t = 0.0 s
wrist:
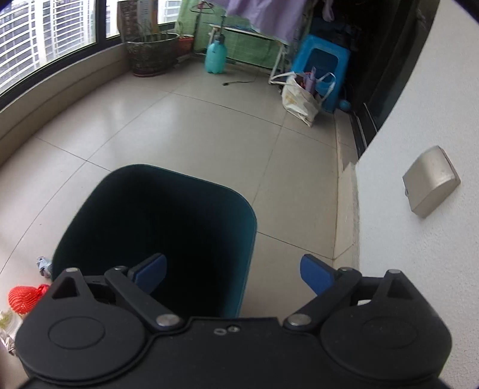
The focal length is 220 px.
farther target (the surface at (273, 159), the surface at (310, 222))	The surface at (273, 159).
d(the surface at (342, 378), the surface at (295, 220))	24.7 inches.
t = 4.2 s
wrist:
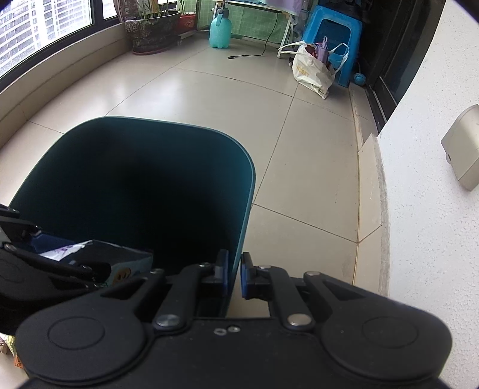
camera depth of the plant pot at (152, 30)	33.2 inches.
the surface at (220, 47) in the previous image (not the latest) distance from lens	41.9 inches.
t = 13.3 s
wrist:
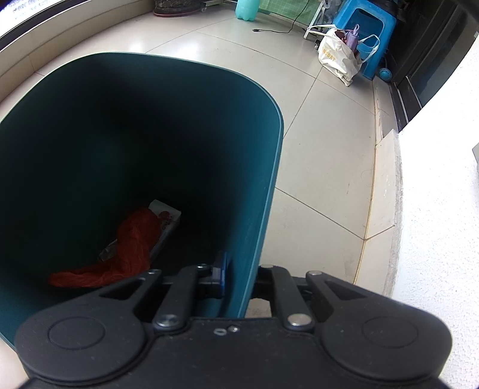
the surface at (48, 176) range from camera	6.1 inches.
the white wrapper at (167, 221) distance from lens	12.2 inches.
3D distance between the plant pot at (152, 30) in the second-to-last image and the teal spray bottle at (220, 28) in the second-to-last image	14.9 inches.
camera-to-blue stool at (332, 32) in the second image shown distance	31.6 inches.
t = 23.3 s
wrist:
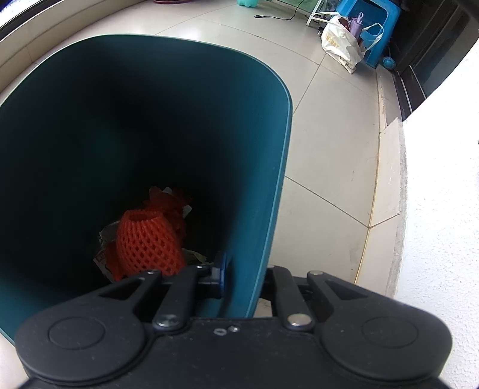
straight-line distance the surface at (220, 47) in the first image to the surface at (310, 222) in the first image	44.3 inches.
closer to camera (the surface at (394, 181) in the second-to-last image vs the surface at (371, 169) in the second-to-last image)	The surface at (394, 181) in the second-to-last image.
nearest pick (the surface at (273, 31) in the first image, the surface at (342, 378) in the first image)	The surface at (342, 378) in the first image.
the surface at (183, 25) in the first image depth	45.9 inches.
